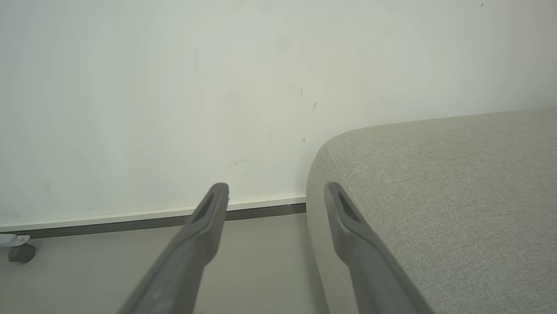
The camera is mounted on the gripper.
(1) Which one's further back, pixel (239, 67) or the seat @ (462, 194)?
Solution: pixel (239, 67)
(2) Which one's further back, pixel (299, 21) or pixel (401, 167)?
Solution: pixel (299, 21)
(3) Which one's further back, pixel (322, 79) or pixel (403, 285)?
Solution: pixel (322, 79)
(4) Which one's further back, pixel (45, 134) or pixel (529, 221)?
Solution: pixel (45, 134)
